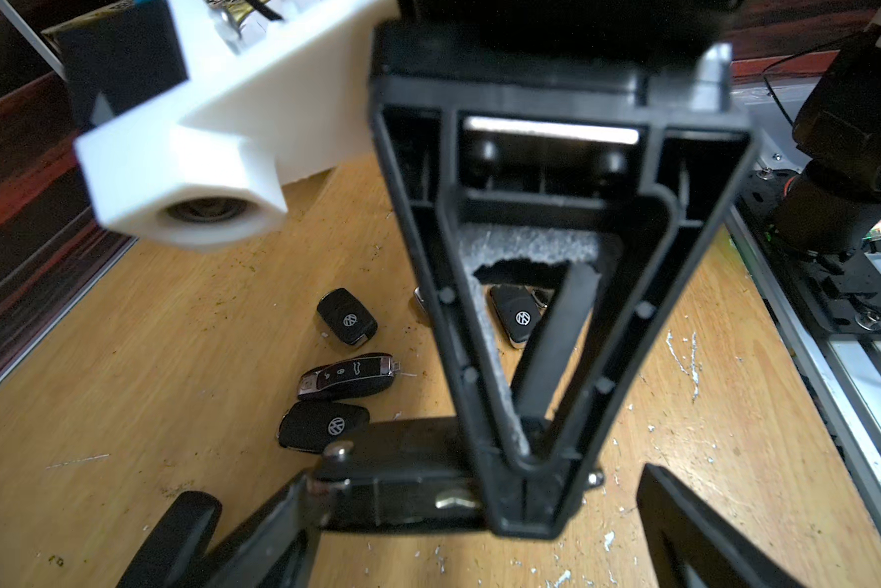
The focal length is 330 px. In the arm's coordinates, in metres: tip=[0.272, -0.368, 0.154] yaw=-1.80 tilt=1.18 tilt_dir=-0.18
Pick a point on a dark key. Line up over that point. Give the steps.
Dark key: pixel (346, 316)
Going straight down, the gripper lands at: (504, 545)
Error right in the image ≈ -0.131 m
Error up in the image ≈ 0.156 m
Image right, in the arm's axes = (cos(yaw), sin(yaw)) = (cos(-1.80), sin(-1.80)) = (-0.227, -0.974)
Image up, in the arm's axes = (-sin(yaw), cos(yaw)) = (0.974, -0.227)
Move = error right * image right + error up * image up = -0.131 * (-0.227, -0.974) + 0.156 * (0.974, -0.227) = (0.182, 0.092) m
Target = tip + move = (0.272, -0.368) + (0.182, 0.092) = (0.454, -0.276) m
Length of the move = sqrt(0.182^2 + 0.092^2) = 0.204 m
Lined up to begin with (within 0.02 m)? 0.204 >= 0.02, so no
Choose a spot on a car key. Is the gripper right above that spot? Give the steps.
Car key: pixel (356, 378)
Going straight down, the gripper lands at: (504, 545)
Error right in the image ≈ -0.107 m
Error up in the image ≈ 0.097 m
Image right, in the arm's axes = (cos(yaw), sin(yaw)) = (cos(-1.80), sin(-1.80)) = (-0.227, -0.974)
Image up, in the arm's axes = (-sin(yaw), cos(yaw)) = (0.974, -0.227)
Move = error right * image right + error up * image up = -0.107 * (-0.227, -0.974) + 0.097 * (0.974, -0.227) = (0.119, 0.082) m
Target = tip + move = (0.272, -0.368) + (0.119, 0.082) = (0.391, -0.286) m
Length of the move = sqrt(0.119^2 + 0.082^2) = 0.145 m
Lined up (within 0.02 m)? 0.145 >= 0.02, so no
